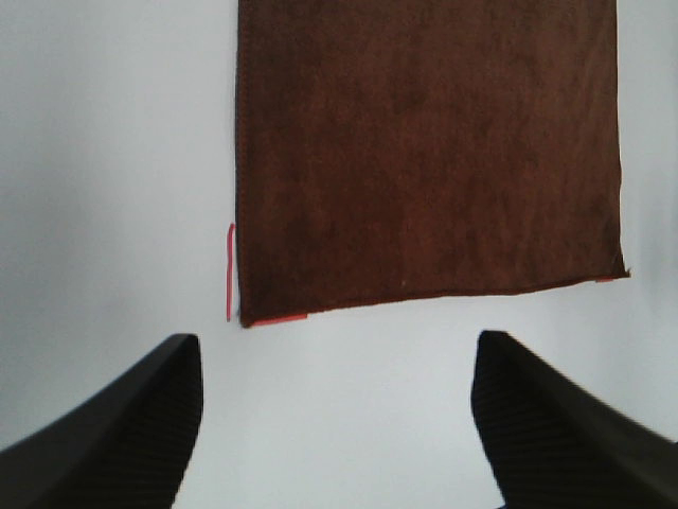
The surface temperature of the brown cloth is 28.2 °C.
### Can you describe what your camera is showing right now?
A dark brown cloth lies on a pale, plain surface, with a few bits of red along its edges and two black gripper fingers in the lower corners.

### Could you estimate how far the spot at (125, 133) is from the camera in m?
About 0.189 m.

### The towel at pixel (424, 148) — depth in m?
The towel at pixel (424, 148) sits about 0.281 m away.

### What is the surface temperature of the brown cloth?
28.2 °C

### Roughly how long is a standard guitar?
A standard full-size guitar is about one metre long.

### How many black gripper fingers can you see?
Two

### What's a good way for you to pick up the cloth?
Pinch it gently by an edge or corner and lift slowly so that it doesn't bunch up or slip.

